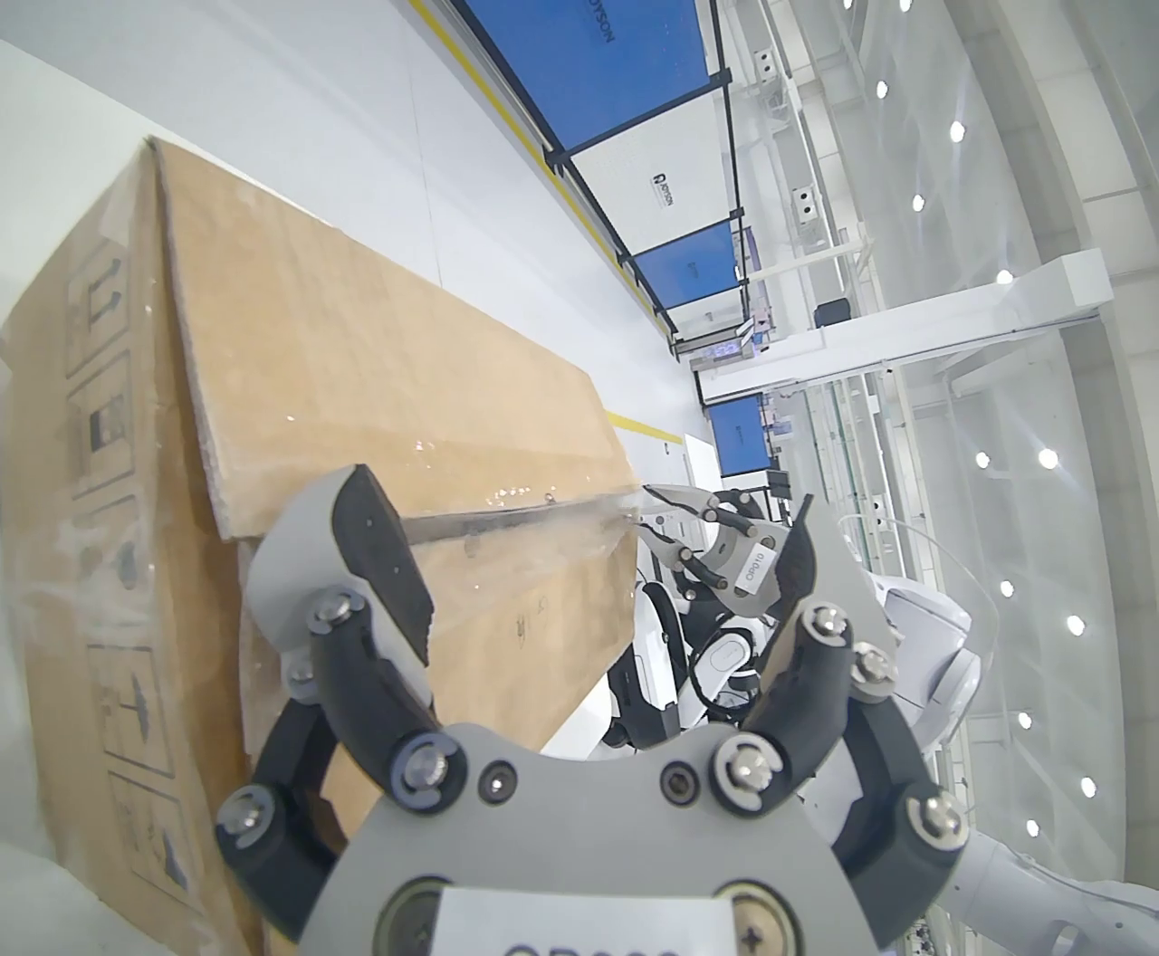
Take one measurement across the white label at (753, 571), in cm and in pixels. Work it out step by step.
Physical size ≈ 3.5 cm
Edge pixels: (744, 590), (767, 548)
Apparent size = √((767 - 744)² + (590 - 548)²) = 48 px
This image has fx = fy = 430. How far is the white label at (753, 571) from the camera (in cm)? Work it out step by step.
Distance = focal length × physical size / apparent size = 430 × 3.5 / 48 = 31.4 cm
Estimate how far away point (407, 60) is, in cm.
154.2
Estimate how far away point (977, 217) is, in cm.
600.5
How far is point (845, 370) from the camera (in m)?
6.963
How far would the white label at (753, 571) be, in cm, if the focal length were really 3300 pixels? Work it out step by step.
Distance = focal length × physical size / apparent size = 3300 × 3.5 / 48 = 240.6 cm
